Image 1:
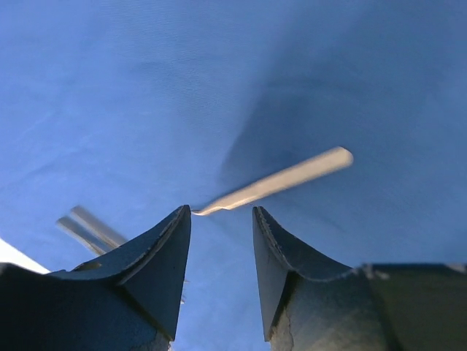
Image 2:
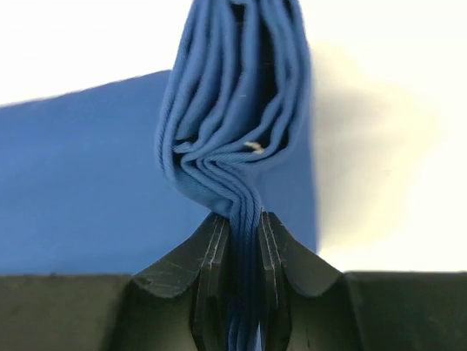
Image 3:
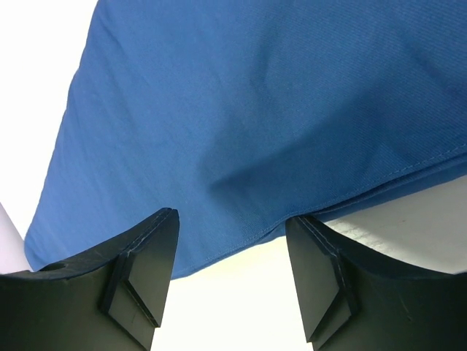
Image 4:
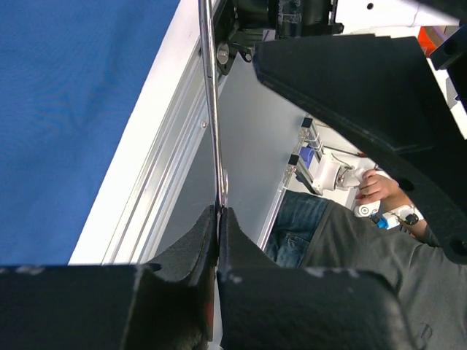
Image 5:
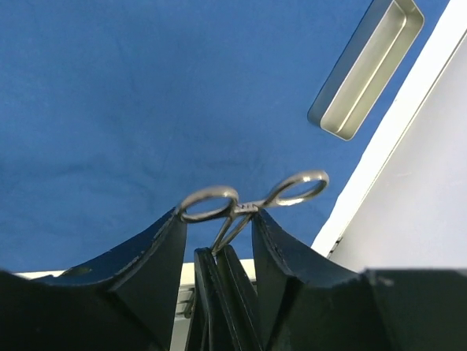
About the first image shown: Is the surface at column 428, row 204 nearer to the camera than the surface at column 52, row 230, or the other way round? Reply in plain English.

It looks like the surface at column 428, row 204 is nearer.

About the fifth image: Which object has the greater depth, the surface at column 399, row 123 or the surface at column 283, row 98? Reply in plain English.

I'd go with the surface at column 399, row 123.

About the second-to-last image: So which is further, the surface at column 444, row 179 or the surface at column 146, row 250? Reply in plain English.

The surface at column 146, row 250 is farther.

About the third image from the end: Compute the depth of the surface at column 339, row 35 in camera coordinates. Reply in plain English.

Approximately 3.6 in.

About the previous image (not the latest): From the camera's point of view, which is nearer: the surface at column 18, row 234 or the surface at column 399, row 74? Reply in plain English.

The surface at column 399, row 74 is closest.

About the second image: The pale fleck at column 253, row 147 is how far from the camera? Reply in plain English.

Close to 4.7 in.

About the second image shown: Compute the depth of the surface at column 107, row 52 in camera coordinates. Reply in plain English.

Somewhere near 11.3 in.

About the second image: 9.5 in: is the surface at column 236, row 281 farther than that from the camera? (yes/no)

no

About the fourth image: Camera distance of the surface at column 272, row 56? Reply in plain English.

It's 4.2 in away.

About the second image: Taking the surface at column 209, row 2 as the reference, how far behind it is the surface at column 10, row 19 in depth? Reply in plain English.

About 7.0 in further away.

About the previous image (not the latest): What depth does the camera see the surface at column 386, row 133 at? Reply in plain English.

Looks like 4.1 in.

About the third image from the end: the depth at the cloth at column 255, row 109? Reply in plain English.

4.8 in from the camera.

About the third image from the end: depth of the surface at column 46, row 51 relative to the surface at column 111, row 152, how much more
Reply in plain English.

Just about 3.1 in.

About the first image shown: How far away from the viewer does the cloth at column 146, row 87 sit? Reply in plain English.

Approximately 6.8 in.

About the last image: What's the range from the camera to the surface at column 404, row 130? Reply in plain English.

24.3 in from the camera.

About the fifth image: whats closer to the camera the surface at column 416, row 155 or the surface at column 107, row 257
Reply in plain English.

The closer one is the surface at column 107, row 257.

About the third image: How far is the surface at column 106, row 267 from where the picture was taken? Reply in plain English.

Around 2.8 in.

